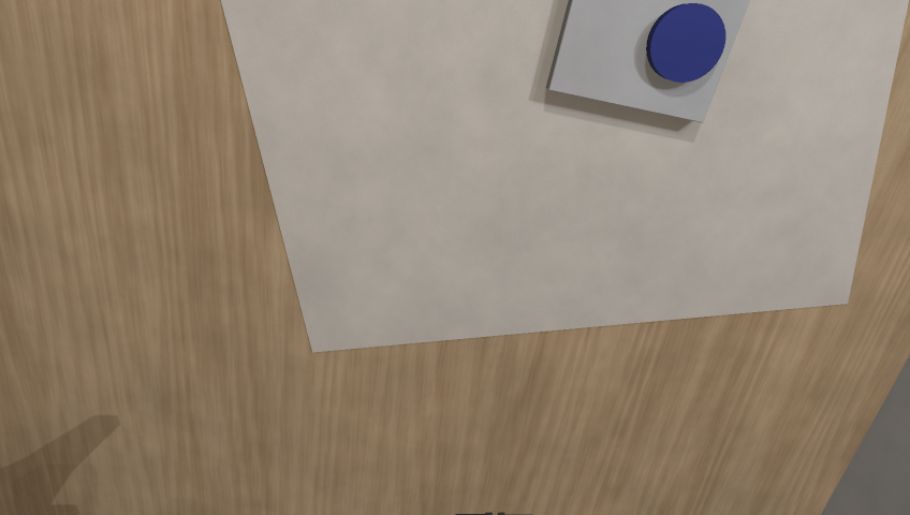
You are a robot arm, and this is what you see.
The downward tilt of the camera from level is 66°.
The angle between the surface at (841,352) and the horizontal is 0°.
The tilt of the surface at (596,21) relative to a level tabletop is 0°.
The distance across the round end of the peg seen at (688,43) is 0.044m.
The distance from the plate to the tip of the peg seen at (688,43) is 0.008m.
